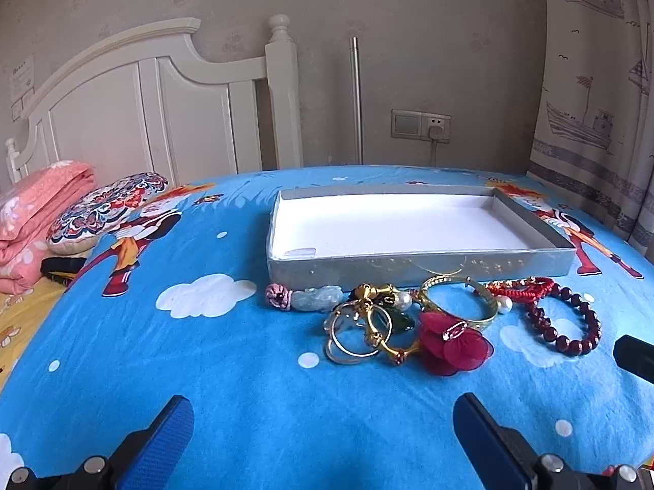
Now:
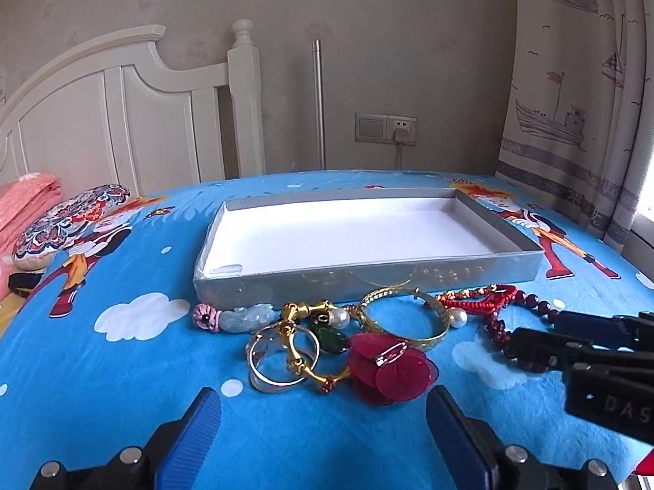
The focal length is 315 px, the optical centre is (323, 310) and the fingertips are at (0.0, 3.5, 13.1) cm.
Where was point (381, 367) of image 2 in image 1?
[447, 341]
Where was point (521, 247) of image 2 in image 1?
[556, 245]
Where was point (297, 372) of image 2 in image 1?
[374, 344]
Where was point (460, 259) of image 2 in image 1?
[503, 252]
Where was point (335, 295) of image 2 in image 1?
[396, 281]
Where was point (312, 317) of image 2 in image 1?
[379, 299]
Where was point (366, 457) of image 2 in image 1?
[435, 420]
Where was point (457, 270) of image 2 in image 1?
[500, 263]
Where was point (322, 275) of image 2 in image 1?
[385, 261]
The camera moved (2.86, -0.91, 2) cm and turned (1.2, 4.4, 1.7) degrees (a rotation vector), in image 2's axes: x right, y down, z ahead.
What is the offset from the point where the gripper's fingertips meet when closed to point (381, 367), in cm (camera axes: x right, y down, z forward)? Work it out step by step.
Match in image 1: (447, 341)
Lens distortion: too large to triangulate
Depth by eye: about 15.0 cm
Right of the camera = (x - centre x) * depth / focal length = (381 - 323) * 15.0 / 315 = 2.8 cm
Down from the camera = (y - centre y) * depth / focal length = (367 - 310) * 15.0 / 315 = 2.7 cm
From the fingertips = (right, down, depth) - fingertips = (2.8, 2.7, 15.0) - (0.0, 3.5, 13.1) = (2.8, -0.8, 1.9) cm
Between the fingers? no
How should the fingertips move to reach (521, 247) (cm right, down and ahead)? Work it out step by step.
Match in image 1: (556, 245)
Lens distortion: too large to triangulate
Depth by eye: about 25.7 cm
Right of the camera: about 19.2 cm
Down from the camera: about -6.1 cm
From the fingertips = (right, down, depth) - fingertips = (19.2, -6.1, 25.7) - (0.0, 3.5, 13.1) = (19.2, -9.6, 12.6) cm
Between the fingers? no
